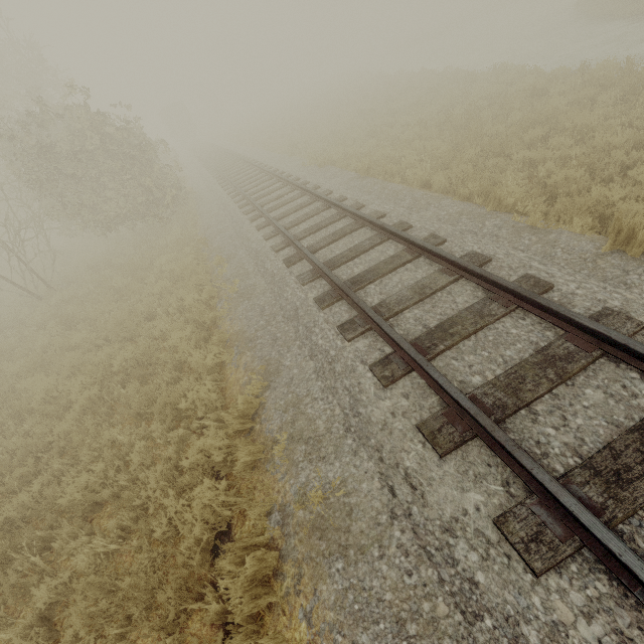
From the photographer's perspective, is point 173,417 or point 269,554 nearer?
point 269,554

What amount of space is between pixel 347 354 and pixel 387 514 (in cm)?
198

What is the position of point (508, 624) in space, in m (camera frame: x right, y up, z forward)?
(1.23, -1.99, 2.12)

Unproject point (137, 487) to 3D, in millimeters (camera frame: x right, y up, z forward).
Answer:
(-2442, -2189, 4258)

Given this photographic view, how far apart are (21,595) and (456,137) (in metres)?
13.7

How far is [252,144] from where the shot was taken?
79.0ft

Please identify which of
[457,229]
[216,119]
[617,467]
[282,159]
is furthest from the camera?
[216,119]

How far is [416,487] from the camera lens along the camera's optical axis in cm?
292

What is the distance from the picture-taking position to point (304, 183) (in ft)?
36.3

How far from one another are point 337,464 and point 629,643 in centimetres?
228

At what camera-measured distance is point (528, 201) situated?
6.23 m

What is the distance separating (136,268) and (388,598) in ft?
39.4

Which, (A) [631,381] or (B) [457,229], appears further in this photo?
(B) [457,229]

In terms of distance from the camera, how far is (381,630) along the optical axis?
2379 mm

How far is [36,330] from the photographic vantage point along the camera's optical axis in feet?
35.2

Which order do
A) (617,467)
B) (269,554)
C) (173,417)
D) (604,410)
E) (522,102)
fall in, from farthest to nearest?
(522,102) > (173,417) > (269,554) > (604,410) > (617,467)

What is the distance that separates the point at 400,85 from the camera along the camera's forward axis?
2336 centimetres

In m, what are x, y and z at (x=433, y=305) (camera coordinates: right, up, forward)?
(1.57, 0.23, 4.54)

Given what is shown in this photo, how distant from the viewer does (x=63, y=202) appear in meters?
12.8

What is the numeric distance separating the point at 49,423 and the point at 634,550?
824 centimetres

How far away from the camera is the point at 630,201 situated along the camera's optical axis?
5.09 m

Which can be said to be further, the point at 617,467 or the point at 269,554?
the point at 269,554
